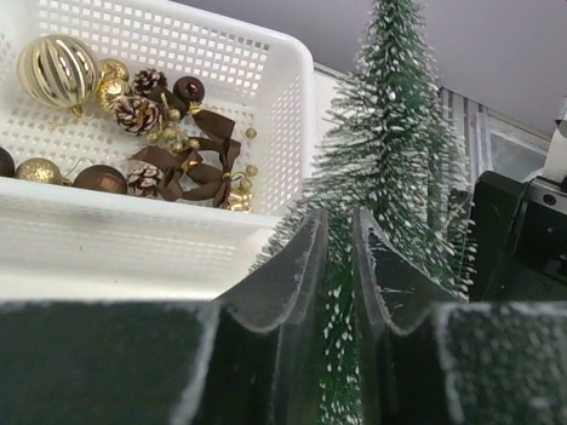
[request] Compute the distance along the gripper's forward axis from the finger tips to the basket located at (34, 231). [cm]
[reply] Something like 14.8 centimeters.
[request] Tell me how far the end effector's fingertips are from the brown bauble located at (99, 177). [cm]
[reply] roughly 36.6 centimeters
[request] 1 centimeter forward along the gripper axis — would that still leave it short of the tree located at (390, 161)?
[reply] Yes.
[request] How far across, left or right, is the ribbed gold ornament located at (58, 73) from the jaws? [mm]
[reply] 279 millimeters left.
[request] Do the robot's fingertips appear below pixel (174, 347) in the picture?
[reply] No.
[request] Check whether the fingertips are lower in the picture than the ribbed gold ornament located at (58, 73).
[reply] Yes.
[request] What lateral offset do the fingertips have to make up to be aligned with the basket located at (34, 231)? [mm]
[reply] It's 286 millimeters left.
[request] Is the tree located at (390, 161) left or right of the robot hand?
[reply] From what I can see, right.
